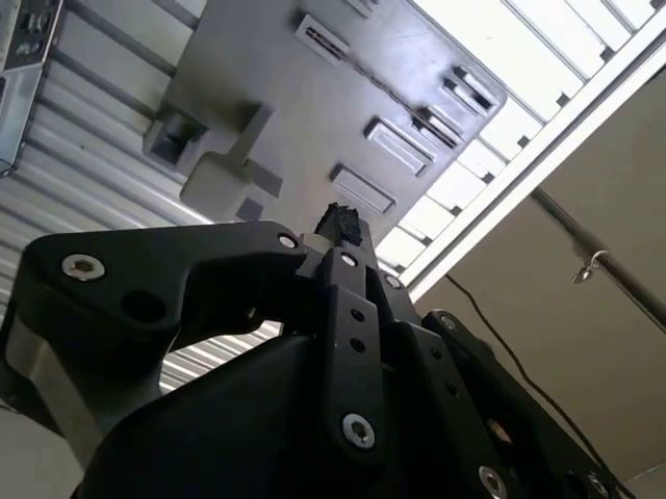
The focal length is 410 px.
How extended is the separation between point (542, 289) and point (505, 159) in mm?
1264

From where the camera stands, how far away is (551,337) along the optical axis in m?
1.57

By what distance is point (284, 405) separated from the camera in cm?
7.0

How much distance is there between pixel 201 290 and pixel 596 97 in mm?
357

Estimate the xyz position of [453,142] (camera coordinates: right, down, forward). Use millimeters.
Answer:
(97, -85, 328)

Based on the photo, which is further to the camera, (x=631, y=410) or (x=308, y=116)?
(x=631, y=410)

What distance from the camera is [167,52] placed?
303 mm

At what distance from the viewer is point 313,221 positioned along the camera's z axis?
0.37m

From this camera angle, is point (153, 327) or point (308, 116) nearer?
point (153, 327)

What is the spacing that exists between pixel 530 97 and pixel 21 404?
0.35 metres

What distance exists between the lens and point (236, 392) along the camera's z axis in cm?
6.8

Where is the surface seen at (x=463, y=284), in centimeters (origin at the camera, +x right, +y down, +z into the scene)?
(45.7, 12.4, 142.5)

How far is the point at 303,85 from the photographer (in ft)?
1.01

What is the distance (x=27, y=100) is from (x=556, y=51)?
400 mm

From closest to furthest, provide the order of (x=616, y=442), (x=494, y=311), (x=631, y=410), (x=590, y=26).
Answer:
(x=590, y=26) → (x=494, y=311) → (x=631, y=410) → (x=616, y=442)

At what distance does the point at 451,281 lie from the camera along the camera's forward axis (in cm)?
141.3

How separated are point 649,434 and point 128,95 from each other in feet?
8.11

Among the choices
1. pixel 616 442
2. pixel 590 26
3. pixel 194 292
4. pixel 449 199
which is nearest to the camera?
pixel 194 292

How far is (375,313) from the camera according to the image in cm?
9.7

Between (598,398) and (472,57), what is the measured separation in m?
1.97

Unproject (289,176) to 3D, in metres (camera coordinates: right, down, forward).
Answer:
(-0.035, -0.061, 0.346)

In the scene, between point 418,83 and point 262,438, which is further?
point 418,83

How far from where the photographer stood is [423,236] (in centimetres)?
38.9
